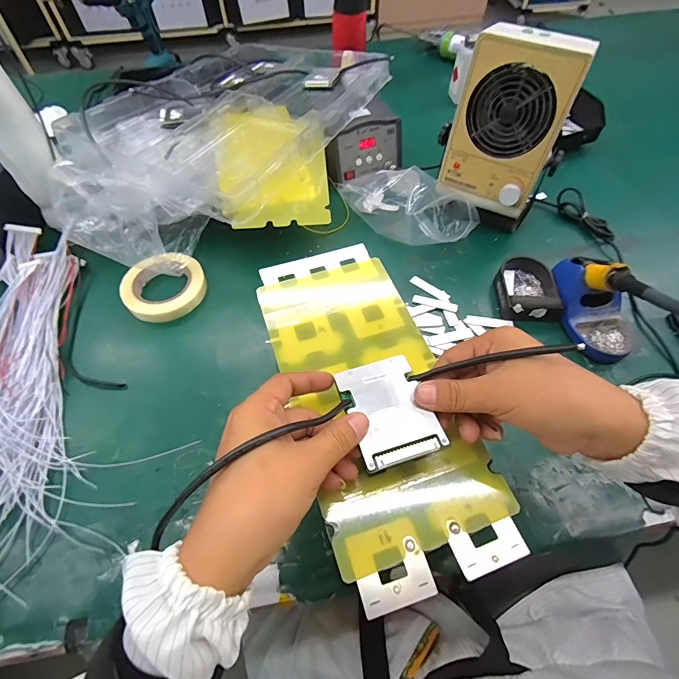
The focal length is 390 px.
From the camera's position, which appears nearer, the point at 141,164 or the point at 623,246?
the point at 141,164

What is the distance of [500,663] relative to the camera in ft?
1.29

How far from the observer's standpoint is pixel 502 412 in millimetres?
256

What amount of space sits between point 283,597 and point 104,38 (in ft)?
9.24

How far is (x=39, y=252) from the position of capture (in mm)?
590

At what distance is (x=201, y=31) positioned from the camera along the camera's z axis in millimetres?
2141

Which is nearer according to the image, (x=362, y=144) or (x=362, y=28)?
(x=362, y=144)

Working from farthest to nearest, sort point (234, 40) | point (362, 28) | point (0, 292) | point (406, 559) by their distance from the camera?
point (234, 40) > point (362, 28) > point (0, 292) > point (406, 559)

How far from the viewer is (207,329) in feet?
1.78

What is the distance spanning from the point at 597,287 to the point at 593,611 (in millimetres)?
397

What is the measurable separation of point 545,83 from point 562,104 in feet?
0.11

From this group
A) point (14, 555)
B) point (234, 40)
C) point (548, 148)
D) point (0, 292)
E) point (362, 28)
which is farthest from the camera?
point (234, 40)

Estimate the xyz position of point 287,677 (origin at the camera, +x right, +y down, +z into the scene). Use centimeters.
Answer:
(-6.3, 40.9, 46.7)

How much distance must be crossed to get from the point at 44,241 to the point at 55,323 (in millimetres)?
163

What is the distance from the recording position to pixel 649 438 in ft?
0.75

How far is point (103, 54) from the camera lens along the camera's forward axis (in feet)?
7.08

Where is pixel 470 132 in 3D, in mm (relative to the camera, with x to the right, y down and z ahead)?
(186, -295, 548)

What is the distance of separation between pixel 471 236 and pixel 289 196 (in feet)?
0.98

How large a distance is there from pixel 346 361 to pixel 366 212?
1.261 feet

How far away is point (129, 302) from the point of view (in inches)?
21.50

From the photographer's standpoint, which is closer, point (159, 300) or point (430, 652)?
point (430, 652)

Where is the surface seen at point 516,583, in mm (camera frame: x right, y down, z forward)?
(241, 333, 525)

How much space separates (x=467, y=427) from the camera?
0.923ft
